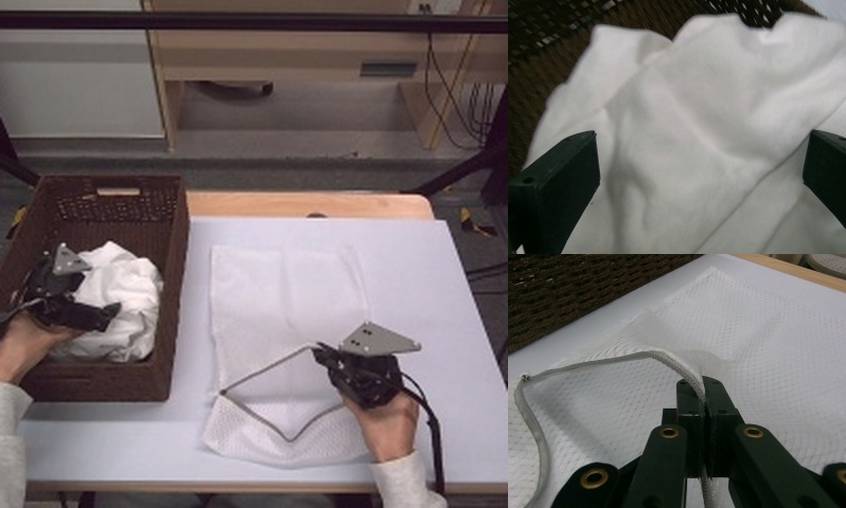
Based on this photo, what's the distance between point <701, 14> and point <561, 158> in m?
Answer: 0.229 meters
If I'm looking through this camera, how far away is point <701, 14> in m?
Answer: 0.248 meters
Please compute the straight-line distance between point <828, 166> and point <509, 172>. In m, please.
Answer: 0.239 meters
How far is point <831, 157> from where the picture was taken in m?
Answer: 0.081 meters
